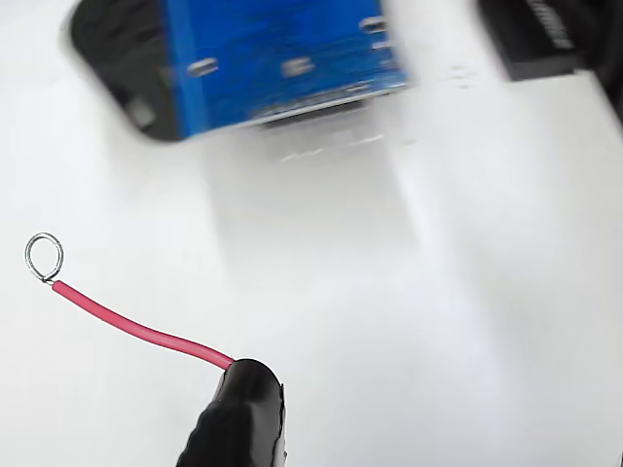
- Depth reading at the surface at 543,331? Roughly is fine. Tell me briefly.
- Maybe 26cm.
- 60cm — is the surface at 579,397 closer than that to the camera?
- Yep.
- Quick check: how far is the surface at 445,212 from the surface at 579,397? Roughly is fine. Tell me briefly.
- Best guess: 10cm.
